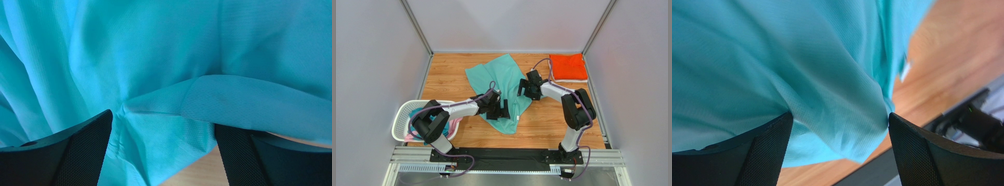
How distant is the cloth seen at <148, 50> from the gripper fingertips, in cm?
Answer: About 5.5 centimeters
